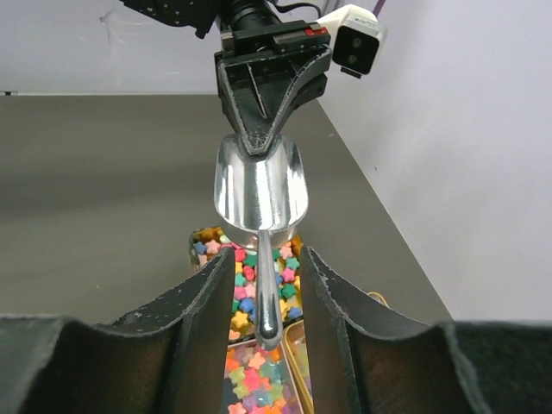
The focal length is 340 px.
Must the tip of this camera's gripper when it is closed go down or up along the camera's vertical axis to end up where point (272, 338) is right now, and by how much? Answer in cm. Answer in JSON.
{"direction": "down", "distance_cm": 3.2}

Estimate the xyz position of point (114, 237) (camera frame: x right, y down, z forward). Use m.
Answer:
(-0.247, 0.042, 0.514)

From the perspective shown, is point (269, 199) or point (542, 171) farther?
point (542, 171)

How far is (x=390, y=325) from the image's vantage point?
70 mm

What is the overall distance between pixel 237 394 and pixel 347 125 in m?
0.619

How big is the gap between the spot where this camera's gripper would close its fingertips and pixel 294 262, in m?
0.418

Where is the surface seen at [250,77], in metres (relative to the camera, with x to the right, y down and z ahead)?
(-0.021, -0.109, 0.278)

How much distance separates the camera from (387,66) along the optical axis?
67.3 centimetres

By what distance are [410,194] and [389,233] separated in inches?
3.47

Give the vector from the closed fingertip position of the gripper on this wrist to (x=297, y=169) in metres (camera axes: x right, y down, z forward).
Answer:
(0.018, -0.048, 0.086)

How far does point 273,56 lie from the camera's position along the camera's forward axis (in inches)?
11.04

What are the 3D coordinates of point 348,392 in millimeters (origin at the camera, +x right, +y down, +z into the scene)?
(13, 33, 60)

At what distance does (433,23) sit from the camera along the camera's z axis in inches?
22.54

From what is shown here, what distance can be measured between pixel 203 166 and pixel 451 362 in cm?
64.3

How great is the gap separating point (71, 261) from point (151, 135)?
285 mm

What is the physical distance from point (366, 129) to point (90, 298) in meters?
0.620

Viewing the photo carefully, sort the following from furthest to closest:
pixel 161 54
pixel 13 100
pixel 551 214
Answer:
pixel 161 54
pixel 13 100
pixel 551 214

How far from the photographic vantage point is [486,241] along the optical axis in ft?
1.800

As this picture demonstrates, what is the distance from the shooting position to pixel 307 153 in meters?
0.755

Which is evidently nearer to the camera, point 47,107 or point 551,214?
point 551,214

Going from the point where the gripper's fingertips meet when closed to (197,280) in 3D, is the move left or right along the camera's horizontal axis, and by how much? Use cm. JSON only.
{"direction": "left", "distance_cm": 2.0}

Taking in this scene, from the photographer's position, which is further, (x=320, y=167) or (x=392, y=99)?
(x=320, y=167)

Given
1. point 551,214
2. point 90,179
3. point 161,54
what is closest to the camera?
point 551,214

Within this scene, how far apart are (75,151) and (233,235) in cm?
51.4

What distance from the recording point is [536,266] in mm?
485

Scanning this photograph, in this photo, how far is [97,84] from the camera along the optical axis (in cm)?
72.5

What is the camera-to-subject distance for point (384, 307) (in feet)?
0.280
